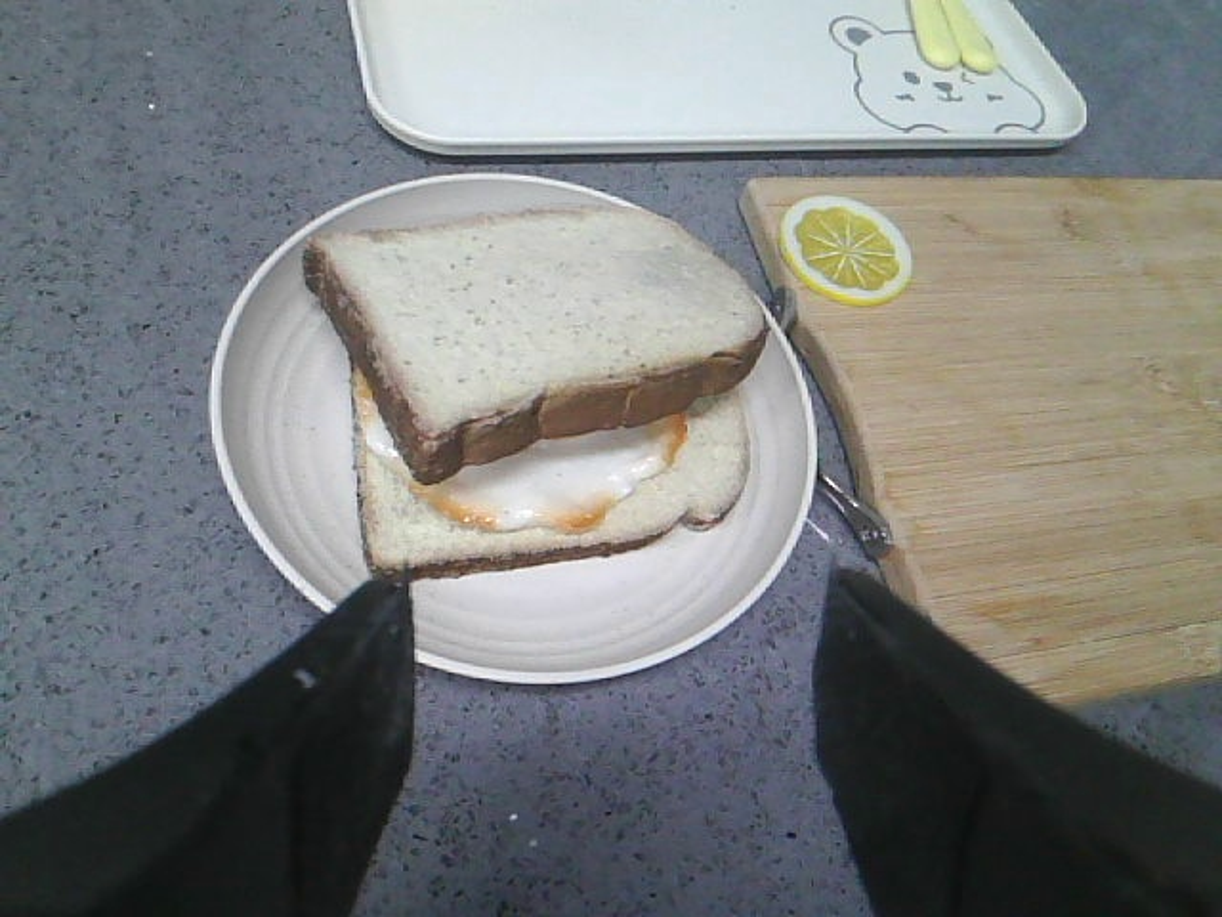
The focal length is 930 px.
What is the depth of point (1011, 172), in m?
0.48
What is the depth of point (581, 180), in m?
0.41
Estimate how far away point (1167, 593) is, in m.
0.34
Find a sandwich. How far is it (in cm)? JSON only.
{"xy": [554, 358], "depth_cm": 28.0}
